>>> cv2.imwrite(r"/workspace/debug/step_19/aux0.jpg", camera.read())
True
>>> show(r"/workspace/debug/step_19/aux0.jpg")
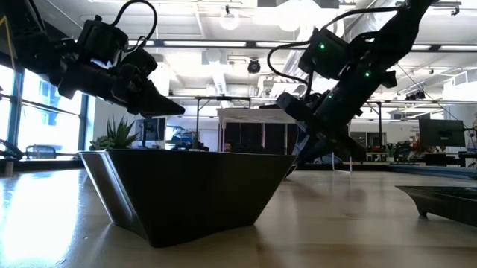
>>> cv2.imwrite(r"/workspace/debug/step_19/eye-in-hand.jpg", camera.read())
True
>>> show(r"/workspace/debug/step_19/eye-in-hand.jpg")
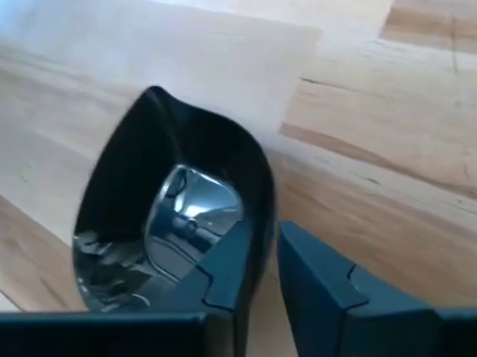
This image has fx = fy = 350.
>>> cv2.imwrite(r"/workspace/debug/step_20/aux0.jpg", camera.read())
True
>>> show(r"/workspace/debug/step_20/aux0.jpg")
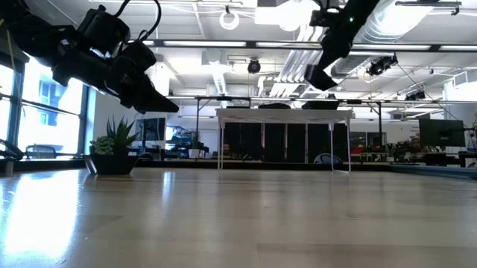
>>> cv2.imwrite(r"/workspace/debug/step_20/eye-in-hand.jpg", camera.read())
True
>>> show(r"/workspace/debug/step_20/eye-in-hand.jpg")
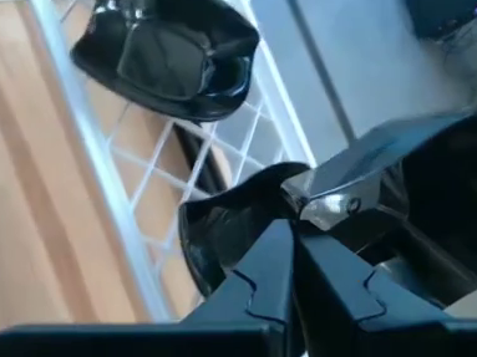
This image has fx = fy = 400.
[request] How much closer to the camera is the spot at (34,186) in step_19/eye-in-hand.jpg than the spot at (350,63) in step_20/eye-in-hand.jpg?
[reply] 198.0 centimetres
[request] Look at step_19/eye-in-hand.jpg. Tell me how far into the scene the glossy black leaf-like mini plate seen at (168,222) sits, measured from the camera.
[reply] 13.9 centimetres
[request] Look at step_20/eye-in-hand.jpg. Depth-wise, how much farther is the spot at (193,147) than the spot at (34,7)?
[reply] 18.9 centimetres
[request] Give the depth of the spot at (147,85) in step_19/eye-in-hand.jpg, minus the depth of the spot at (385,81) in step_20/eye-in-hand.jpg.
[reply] -214.2 centimetres
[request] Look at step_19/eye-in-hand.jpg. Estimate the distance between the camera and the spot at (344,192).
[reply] 13.1 centimetres
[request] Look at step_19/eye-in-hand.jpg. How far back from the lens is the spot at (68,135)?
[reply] 19.6 centimetres
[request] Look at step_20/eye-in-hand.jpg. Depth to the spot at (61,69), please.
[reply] 19.3 centimetres
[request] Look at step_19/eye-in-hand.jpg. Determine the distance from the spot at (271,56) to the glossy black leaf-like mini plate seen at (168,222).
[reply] 8.4 centimetres
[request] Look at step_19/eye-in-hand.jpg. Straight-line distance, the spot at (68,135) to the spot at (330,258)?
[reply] 17.1 centimetres
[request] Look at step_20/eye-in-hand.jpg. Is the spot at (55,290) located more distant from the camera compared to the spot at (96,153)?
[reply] yep
